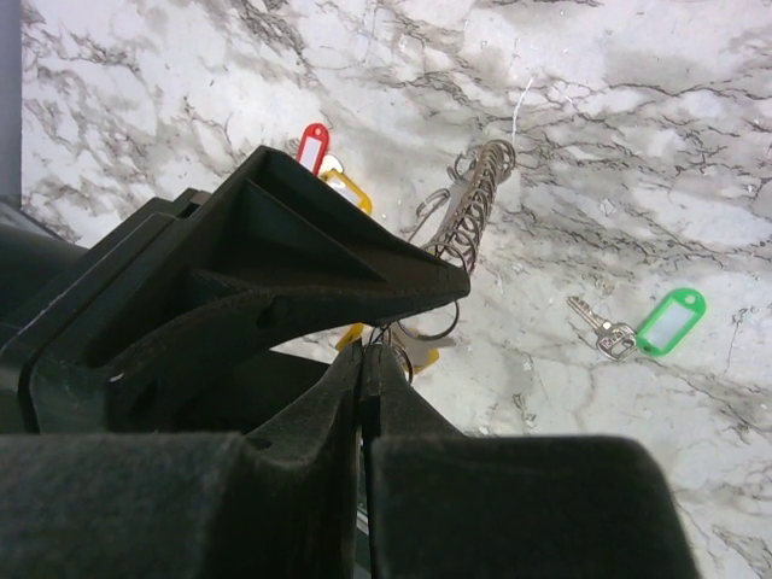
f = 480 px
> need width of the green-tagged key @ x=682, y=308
23 millimeters
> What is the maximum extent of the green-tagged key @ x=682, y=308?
48 millimeters
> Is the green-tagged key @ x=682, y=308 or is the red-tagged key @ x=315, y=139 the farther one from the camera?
the red-tagged key
